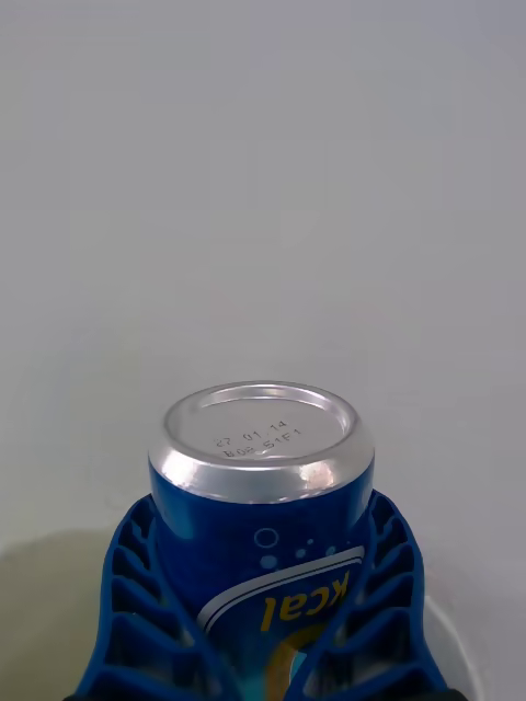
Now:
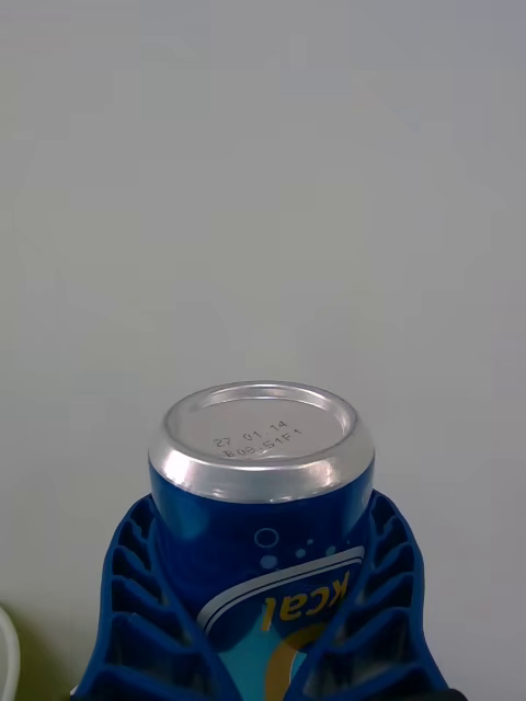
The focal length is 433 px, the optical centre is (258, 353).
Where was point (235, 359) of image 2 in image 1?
[331, 353]
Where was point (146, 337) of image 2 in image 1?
[266, 338]
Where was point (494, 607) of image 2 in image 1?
[505, 517]
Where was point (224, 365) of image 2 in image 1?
[322, 357]
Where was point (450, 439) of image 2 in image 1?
[479, 404]
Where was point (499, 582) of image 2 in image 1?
[509, 500]
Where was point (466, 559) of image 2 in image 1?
[487, 485]
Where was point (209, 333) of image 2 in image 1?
[313, 335]
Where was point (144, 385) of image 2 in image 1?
[263, 371]
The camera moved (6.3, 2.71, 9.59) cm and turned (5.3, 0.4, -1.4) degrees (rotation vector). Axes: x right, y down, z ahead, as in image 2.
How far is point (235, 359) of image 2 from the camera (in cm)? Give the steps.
Same point in image 1: (331, 353)
Lens distortion: small
With the camera's turn undone = (331, 353) rotated by (-5.3, -0.4, 1.4) degrees = (328, 395)
Disparity in x = 328 − 235 = 93 px
Pixels from centre = 328 − 258 = 70 px
Depth = (focal length × move right − pixels from centre × move ahead) ÷ disparity = (433 × 6.3 − 70 × 9.59) ÷ 93 = (2727.9 − 671.3) ÷ 93 = 2056.6 ÷ 93 = 22.1 cm
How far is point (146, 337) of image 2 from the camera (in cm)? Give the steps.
Same point in image 1: (266, 338)
Lens distortion: small
With the camera's turn undone = (266, 338) rotated by (-5.3, -0.4, 1.4) degrees = (263, 378)
Disparity in x = 263 − 146 = 117 px
Pixels from centre = 263 − 258 = 5 px
Depth = (focal length × move right − pixels from centre × move ahead) ÷ disparity = (433 × 6.3 − 5 × 9.59) ÷ 117 = (2727.9 − 47.95) ÷ 117 = 2679.95 ÷ 117 = 22.9 cm
